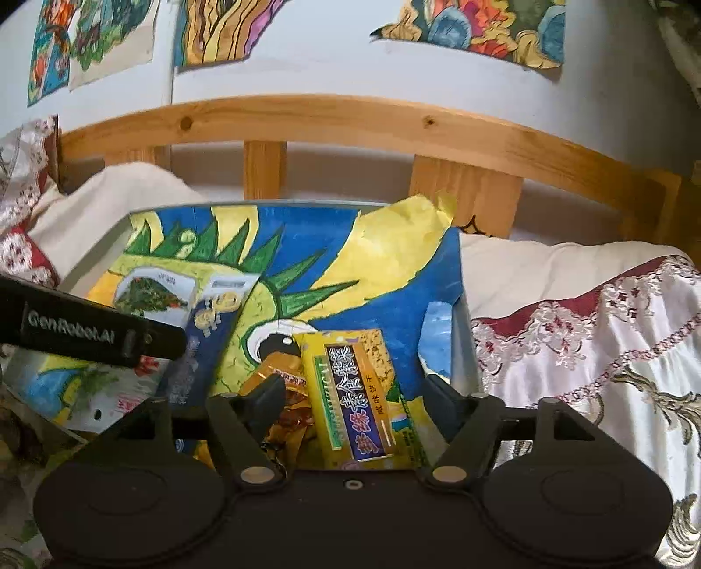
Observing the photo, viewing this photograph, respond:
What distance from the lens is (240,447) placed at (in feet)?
0.211

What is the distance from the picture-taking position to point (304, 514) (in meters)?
0.046

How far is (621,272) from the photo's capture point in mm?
204

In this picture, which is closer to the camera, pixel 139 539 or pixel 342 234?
pixel 139 539

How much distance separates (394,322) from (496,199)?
18.9 centimetres

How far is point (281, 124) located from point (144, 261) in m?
0.206

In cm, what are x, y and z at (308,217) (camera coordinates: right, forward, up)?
(-4.3, 30.0, 7.9)

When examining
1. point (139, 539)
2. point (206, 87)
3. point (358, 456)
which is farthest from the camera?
point (206, 87)

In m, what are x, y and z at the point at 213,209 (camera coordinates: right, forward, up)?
(-0.146, 0.308, 0.096)

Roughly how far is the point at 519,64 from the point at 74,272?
1.801ft

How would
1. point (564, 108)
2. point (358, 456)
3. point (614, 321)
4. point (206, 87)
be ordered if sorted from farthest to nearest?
point (206, 87) > point (564, 108) > point (614, 321) > point (358, 456)

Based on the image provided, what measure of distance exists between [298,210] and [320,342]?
0.158 meters

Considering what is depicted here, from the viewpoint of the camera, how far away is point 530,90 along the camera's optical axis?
29.2 centimetres

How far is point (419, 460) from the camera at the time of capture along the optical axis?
14.7 centimetres

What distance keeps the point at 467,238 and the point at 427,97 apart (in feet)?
0.604

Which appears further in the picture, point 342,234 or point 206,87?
point 206,87

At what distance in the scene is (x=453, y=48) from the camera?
28.8 centimetres

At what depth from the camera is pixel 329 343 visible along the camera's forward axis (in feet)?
0.629

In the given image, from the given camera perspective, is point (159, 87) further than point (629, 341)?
Yes

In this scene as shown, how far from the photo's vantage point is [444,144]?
290 millimetres

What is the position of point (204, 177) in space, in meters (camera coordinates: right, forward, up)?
(-0.190, 0.363, 0.157)

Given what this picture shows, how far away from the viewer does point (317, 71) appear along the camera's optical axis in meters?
0.329

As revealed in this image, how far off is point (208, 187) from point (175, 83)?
195 mm
